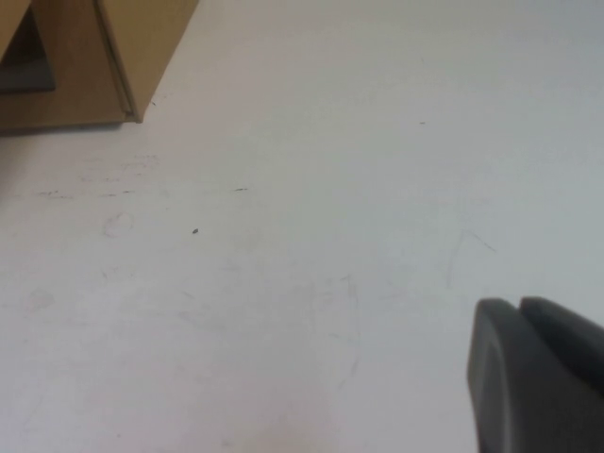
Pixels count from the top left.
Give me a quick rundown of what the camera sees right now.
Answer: The view is mostly a pale, scuffed flat surface with scratches and small dark marks. Part of a brown, box-like object shows in the upper left corner. Dark gripper fingers poke in at the lower right.
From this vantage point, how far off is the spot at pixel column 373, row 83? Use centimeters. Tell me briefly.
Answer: 48.8cm.
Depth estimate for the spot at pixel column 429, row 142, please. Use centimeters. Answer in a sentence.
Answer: It's about 41.3cm away.
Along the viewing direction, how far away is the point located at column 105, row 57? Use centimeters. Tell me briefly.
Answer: Estimated at 42.9cm.
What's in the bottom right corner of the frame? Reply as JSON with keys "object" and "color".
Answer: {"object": "gripper fingers", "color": "dark grey"}
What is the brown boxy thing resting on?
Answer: the pale scuffed surface
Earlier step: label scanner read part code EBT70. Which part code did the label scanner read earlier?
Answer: The scanner read part code EBT70.
